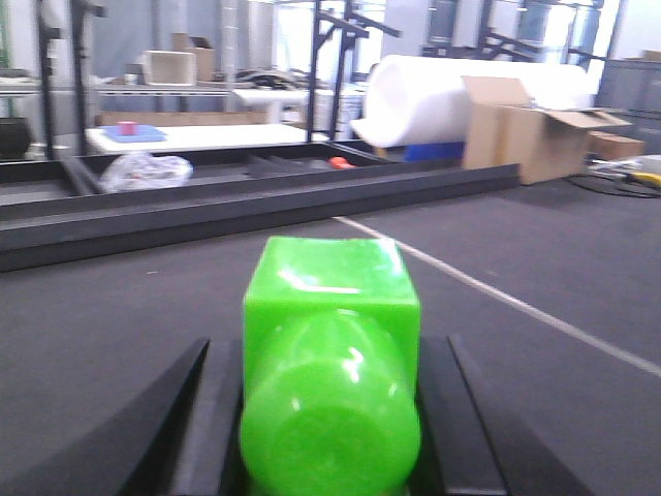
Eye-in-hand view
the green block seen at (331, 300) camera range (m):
0.103
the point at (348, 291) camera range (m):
0.106
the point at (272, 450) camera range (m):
0.089
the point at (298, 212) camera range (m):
1.212
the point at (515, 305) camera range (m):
0.871
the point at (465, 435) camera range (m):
0.089
